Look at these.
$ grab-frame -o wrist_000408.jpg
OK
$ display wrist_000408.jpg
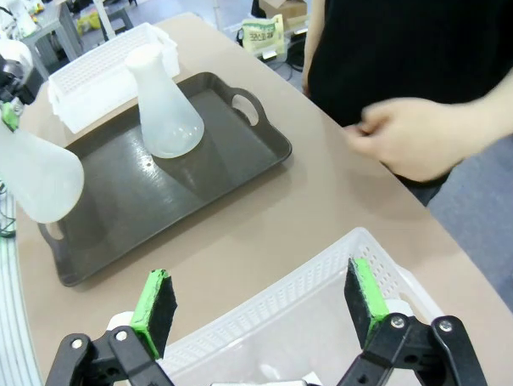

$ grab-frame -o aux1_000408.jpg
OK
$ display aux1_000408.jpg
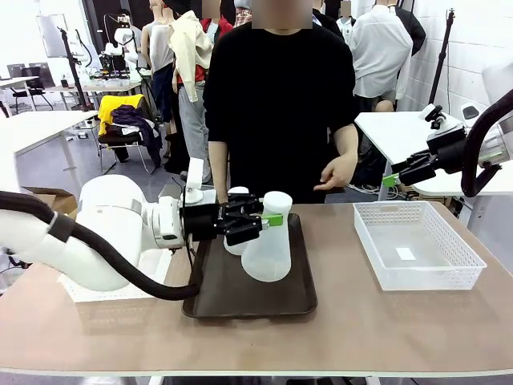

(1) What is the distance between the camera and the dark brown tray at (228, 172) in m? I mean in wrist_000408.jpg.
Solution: About 0.450 meters.
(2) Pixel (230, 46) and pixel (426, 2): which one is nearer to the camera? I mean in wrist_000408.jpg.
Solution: Pixel (426, 2).
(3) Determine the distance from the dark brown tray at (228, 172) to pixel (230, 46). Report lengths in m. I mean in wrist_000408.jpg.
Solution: About 0.388 meters.
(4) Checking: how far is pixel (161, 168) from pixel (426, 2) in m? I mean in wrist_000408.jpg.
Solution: About 0.451 meters.
